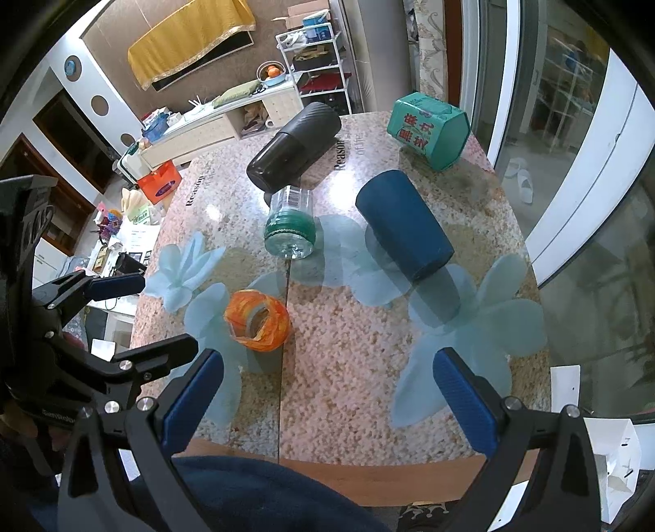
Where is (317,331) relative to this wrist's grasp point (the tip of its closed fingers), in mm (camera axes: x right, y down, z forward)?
(-16, 26, 159)

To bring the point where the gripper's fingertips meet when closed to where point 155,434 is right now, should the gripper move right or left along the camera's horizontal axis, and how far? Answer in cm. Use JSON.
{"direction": "left", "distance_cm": 5.7}

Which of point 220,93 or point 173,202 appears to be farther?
point 220,93

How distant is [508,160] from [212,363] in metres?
1.305

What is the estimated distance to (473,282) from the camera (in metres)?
0.267

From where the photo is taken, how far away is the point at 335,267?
1.038ft

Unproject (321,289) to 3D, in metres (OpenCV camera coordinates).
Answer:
(-0.010, 0.015, 0.308)

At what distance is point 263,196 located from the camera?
0.401 m

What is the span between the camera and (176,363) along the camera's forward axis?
4.53 inches

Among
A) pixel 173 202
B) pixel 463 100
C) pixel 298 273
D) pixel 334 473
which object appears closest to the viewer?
pixel 334 473

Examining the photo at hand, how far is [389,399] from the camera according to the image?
239mm

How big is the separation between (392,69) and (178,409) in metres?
1.690

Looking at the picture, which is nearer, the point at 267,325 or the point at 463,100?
the point at 267,325

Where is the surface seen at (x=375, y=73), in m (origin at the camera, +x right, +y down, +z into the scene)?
(0.271, -1.212, 1.108)

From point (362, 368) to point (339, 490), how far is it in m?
0.150

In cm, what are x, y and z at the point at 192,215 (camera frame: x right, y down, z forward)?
(-27.3, -12.3, 43.5)

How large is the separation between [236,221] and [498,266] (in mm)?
397

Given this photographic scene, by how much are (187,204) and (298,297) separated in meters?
0.350

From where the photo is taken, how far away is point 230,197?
424mm

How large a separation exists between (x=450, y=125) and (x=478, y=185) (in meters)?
0.106

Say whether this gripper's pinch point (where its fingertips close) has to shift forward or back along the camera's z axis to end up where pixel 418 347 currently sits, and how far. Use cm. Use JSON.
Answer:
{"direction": "forward", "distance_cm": 12.6}

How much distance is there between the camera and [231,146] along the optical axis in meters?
0.510

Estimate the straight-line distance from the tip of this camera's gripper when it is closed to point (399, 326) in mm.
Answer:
160

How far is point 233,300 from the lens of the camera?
270mm

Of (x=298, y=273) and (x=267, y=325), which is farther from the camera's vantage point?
(x=298, y=273)

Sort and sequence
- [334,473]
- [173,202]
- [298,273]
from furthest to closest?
[173,202] > [298,273] > [334,473]

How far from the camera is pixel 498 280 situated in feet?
0.851
